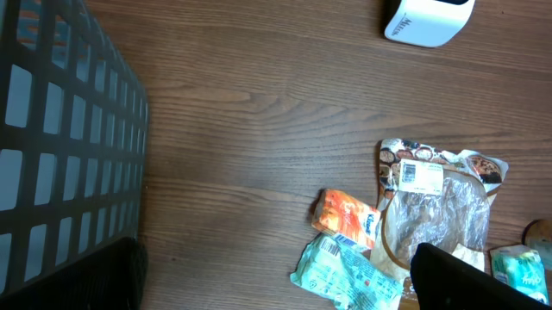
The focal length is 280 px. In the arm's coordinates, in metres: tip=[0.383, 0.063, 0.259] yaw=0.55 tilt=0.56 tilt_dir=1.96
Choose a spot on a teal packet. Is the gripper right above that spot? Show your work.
Teal packet: at (336, 274)
Where the gripper would land: (255, 201)
Error right in the picture ≈ 0.100 m
Error up in the picture ≈ -0.087 m
Picture right, in the arm's axes = (cos(yaw), sin(yaw)) = (cos(0.55), sin(0.55)) = (0.853, 0.523)
Picture up, in the arm's axes = (-sin(yaw), cos(yaw)) = (-0.523, 0.853)
Move = error right × picture right + error up × picture up = 0.100 × (0.853, 0.523) + (-0.087) × (-0.523, 0.853) = (0.131, -0.022) m
Goal = tip + move = (0.383, 0.063) + (0.131, -0.022) = (0.514, 0.041) m
Distance to move = √(0.131² + (-0.022)²) = 0.133 m
Lined up (within 0.02 m)? 0.133 ≥ 0.02, so no
